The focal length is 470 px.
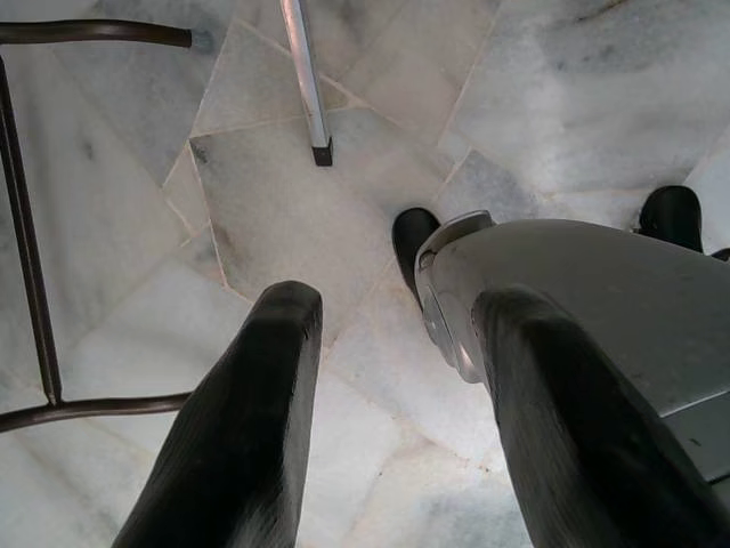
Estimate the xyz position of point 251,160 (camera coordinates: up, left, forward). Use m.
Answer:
(0.150, 0.159, 0.622)

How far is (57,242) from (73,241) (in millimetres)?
24

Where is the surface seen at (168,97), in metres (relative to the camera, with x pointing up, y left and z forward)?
(0.233, 0.268, 0.617)

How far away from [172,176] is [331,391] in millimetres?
366

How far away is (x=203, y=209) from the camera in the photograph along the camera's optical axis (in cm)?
63.6

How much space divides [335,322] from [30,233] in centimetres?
37.6

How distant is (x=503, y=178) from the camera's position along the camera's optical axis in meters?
0.608

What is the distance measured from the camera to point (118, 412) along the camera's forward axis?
0.572 meters

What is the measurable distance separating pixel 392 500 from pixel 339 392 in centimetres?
17.9

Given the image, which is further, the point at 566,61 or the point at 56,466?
the point at 56,466

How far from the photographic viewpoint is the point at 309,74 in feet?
1.601

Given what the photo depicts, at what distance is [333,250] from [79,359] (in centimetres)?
41.0

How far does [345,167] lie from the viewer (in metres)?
0.617

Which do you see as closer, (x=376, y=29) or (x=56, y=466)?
(x=376, y=29)

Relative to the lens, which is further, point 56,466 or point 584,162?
point 56,466

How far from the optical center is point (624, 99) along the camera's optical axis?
0.589 m

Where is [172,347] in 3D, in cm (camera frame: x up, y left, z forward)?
(-10.7, 28.3, 66.6)

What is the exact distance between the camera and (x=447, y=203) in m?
0.616

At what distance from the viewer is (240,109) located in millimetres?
613

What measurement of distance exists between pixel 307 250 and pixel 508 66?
351mm

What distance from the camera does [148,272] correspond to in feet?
2.142
